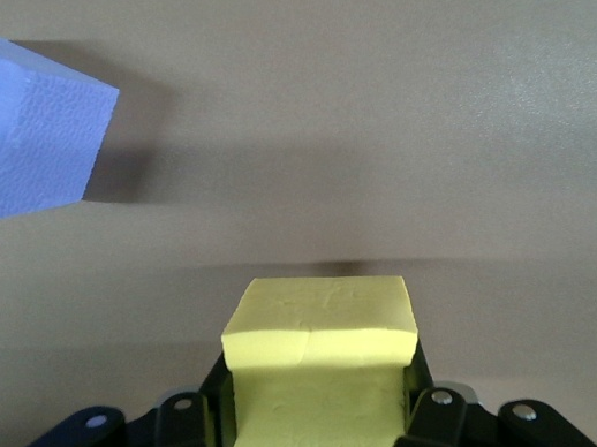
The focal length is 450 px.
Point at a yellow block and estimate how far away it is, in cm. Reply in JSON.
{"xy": [318, 348], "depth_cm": 12.9}
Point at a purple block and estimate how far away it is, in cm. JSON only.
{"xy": [46, 113], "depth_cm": 17.3}
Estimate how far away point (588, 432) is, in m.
0.234
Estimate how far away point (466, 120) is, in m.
0.214
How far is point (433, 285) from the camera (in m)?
0.225
